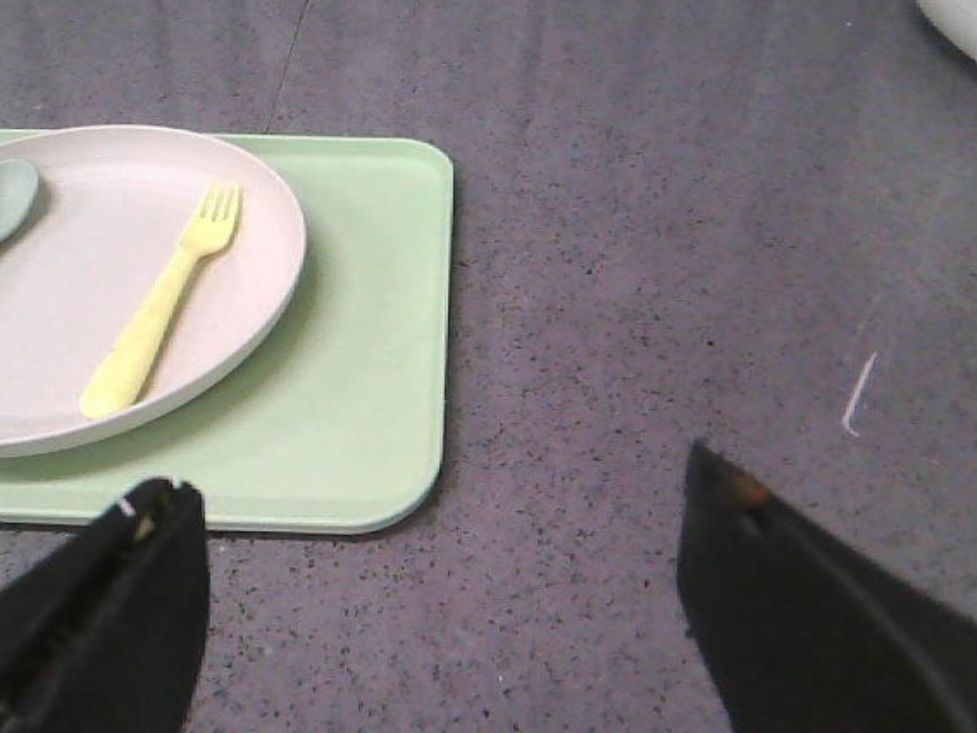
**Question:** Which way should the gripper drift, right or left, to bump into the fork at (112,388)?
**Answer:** Left

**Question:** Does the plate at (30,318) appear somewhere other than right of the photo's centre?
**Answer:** Yes

